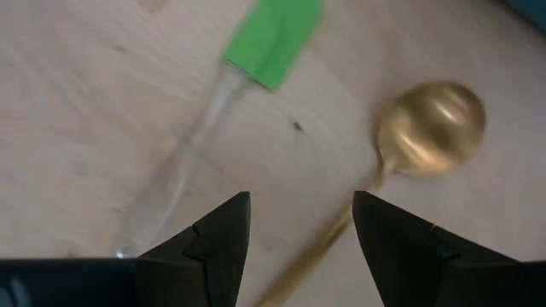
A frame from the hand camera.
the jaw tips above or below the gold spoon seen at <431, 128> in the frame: below
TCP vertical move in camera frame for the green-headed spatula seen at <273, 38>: up
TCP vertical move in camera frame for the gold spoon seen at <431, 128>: up
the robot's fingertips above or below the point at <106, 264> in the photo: above
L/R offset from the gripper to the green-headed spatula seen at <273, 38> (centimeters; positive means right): -1.2
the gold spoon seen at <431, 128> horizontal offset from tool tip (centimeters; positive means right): 6.7
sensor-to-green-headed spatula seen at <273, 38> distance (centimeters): 14.6
